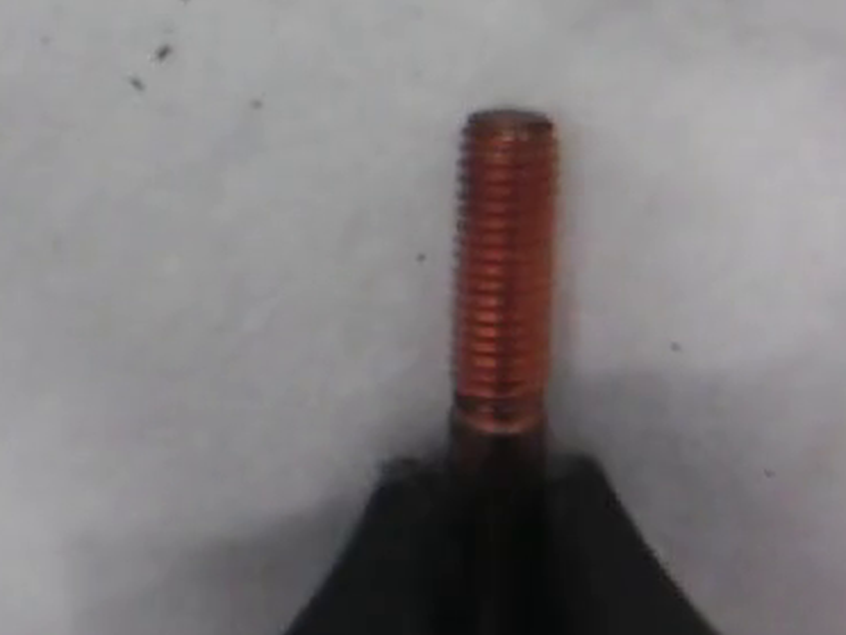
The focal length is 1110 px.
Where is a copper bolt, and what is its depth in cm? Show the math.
Position in the image: (508, 149)
Opposite edges: (498, 433), (511, 110)
Size in the image = √((511 − 498)² + (433 − 110)²) = 323 px
True size ≈ 3.1 cm
Depth = focal length × true size ÷ size in the image = 1110 × 3.1 ÷ 323 = 10.7 cm
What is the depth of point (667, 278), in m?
0.12
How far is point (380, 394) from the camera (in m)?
0.12
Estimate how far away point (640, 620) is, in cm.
8.3
